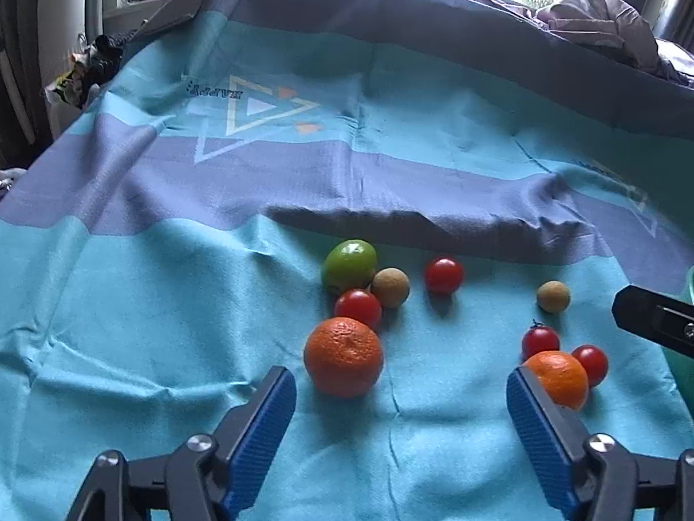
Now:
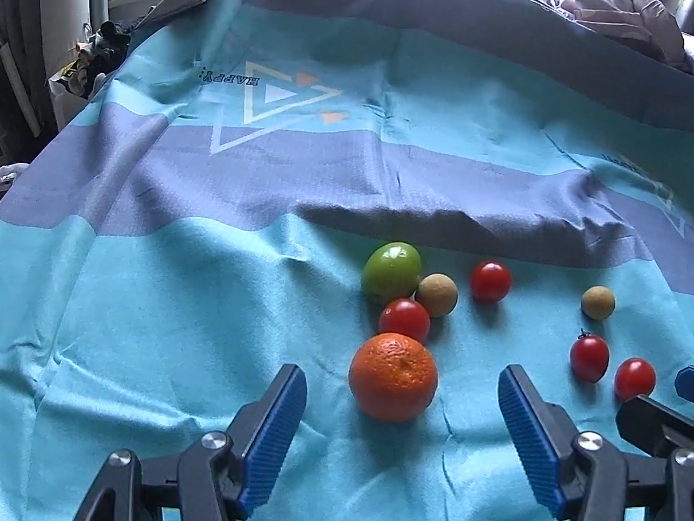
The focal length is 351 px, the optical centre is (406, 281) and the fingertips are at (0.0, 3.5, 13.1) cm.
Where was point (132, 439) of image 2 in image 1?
[114, 410]
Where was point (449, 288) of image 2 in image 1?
[400, 280]
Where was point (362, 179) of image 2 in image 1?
[328, 185]
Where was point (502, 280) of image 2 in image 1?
[454, 274]
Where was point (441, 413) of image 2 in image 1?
[390, 394]
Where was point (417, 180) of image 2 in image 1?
[379, 185]
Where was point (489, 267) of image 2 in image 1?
[442, 263]
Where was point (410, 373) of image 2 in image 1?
[355, 351]
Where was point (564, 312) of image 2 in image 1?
[518, 305]
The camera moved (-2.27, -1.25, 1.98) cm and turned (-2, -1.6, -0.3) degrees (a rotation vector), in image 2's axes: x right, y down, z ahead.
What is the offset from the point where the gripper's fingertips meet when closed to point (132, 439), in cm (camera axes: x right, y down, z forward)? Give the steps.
Match in image 1: (114, 410)
Lens distortion: too large to triangulate
Depth ~ 11.8 cm
Right of the camera ~ -13.3 cm
Down from the camera ~ 7.6 cm
From the fingertips = (right, down, depth) - fingertips = (-13.3, 7.6, 11.8) - (0.0, 3.5, 13.1) = (-13.3, 4.1, -1.3) cm
Is that point where the fingertips would close? no
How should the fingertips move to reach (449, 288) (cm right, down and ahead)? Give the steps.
Match in image 1: (400, 280)
Lens distortion: small
Without the rotation = (400, 280) rotated by (2, 1.6, 0.3) degrees = (410, 268)
Parallax in x = 410 - 449 = -39 px
Pixels from centre = 410 - 406 = 4 px
Depth = (focal length * move right - pixels from centre * move ahead) / parallax = (351 * (-2.27) - 4 * 1.98) / (-39) = (-796.77 - 7.92) / (-39) = -804.69 / (-39) = 20.6 cm
Right of the camera = (x - centre x) * depth / focal length = (449 - 406) * 20.6 / 351 = 2.5 cm
Down from the camera = (y - centre y) * depth / focal length = (288 - 281) * 20.6 / 351 = 0.4 cm
From the fingertips = (right, down, depth) - fingertips = (2.5, 0.4, 20.6) - (0.0, 3.5, 13.1) = (2.5, -3.1, 7.5) cm
Is that point where the fingertips would close? no
